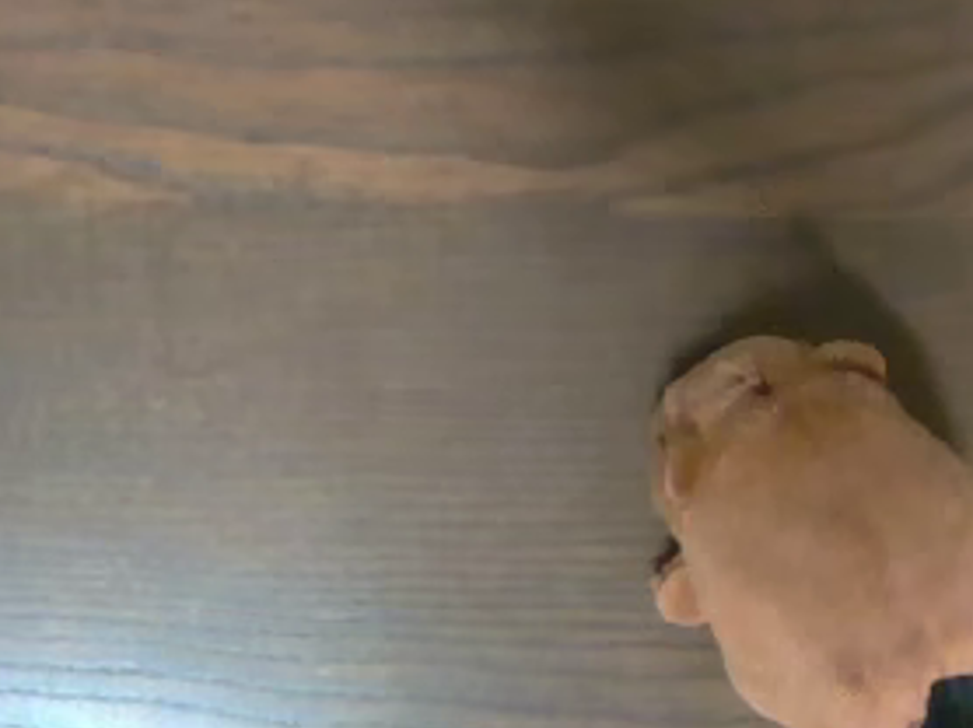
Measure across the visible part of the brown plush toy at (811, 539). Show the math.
Physical span ≈ 7.8 cm
Endpoints: (708, 625), (935, 438)
Span in pixels = √((935 - 708)² + (625 - 438)²) = 294 px
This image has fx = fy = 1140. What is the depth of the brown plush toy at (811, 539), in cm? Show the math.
Depth = focal length × physical span / span in pixels = 1140 × 7.8 / 294 = 30.2 cm
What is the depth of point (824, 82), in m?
0.380
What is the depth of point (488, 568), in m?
0.361
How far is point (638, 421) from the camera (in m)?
0.367
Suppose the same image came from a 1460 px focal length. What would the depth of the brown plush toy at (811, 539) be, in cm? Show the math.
Depth = focal length × physical span / span in pixels = 1460 × 7.8 / 294 = 38.7 cm
